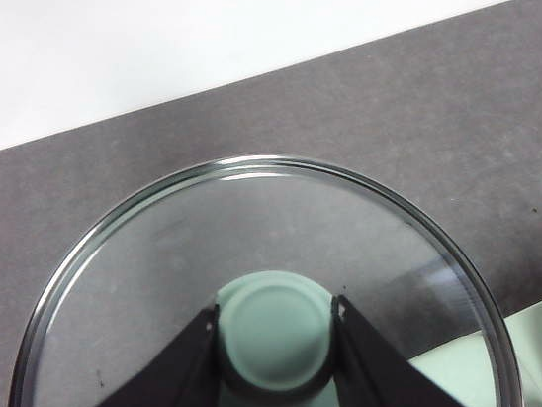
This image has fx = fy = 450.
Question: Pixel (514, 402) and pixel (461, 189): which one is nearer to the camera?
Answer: Pixel (514, 402).

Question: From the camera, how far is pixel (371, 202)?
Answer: 17.4 centimetres.

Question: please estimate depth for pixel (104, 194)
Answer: 47.6 centimetres.

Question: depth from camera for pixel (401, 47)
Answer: 59.1 centimetres.

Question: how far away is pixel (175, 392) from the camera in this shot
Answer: 7.9 centimetres.

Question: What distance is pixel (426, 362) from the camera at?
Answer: 30.7 centimetres.

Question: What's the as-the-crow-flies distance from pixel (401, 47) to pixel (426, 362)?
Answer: 42.8 centimetres.

